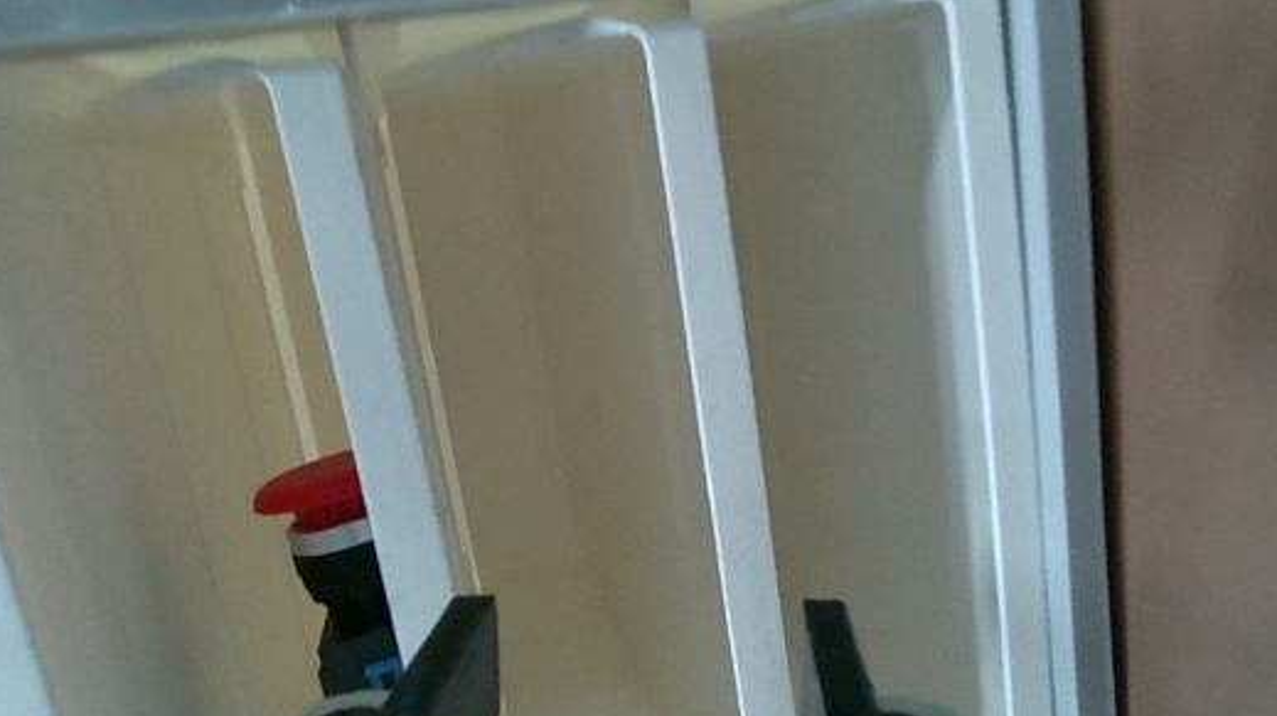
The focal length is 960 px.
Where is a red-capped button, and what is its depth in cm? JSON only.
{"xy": [321, 493], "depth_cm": 21.8}
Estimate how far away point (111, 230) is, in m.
0.223
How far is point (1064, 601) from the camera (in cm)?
22.8
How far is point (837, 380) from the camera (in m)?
0.224
